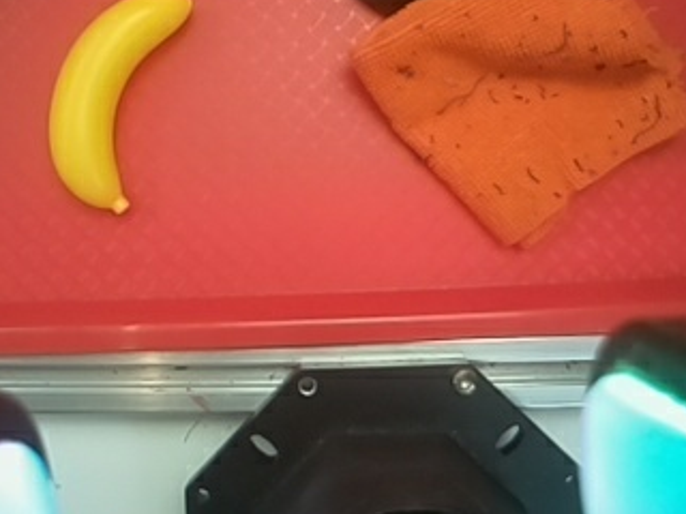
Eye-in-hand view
Q: Please report the distance between the lens and the rag at (x=530, y=86). I need it in centimetres.
A: 31.5
Q: Estimate the camera's range to the point at (x=363, y=352). I need it in centimetres.
A: 32.5
Q: Please give distance of the rag at (x=530, y=86) from the point at (x=348, y=13). I need it in centimetres.
A: 9.1
Q: Report the point-to-point distance between the point at (x=48, y=50) and the point at (x=217, y=382). I need it in centimetres.
A: 17.5
Q: Depth to the point at (x=251, y=324), please. I need it in centimetres.
A: 31.3
Q: depth from camera for the point at (x=348, y=13)
I need it in centimetres.
A: 32.3
